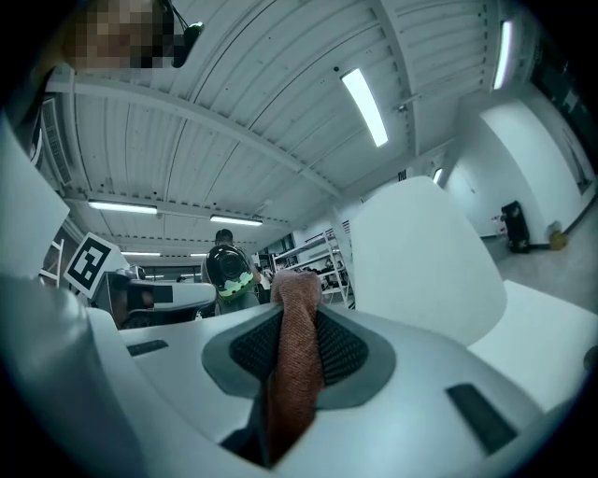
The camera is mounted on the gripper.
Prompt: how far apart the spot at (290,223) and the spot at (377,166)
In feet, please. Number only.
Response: 9.8

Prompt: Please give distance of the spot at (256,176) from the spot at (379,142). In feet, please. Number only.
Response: 6.8

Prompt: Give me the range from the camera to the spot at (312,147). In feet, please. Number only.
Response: 6.7

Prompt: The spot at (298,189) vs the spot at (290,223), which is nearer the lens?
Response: spot at (298,189)

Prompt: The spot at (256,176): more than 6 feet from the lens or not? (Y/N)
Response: Y

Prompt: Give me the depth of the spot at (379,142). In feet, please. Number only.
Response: 5.3

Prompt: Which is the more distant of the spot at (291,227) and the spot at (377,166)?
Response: spot at (291,227)

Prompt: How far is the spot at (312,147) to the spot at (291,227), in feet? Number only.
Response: 9.1

